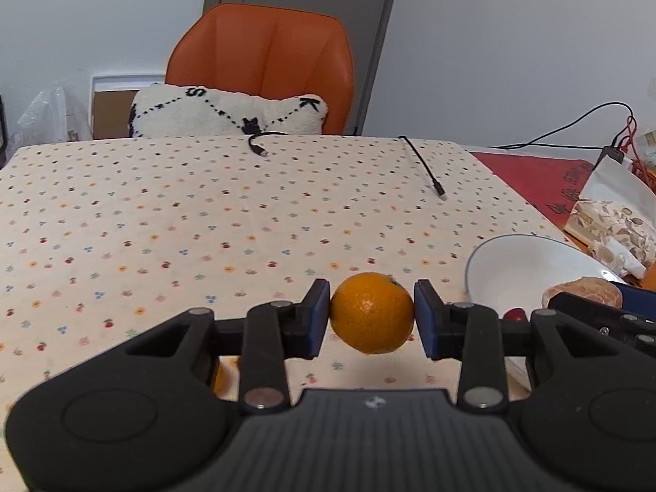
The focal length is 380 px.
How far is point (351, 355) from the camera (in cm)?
23.7
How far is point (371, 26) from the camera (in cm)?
169.3
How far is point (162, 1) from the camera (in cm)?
120.6
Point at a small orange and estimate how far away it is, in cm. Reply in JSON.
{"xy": [371, 307], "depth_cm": 13.6}
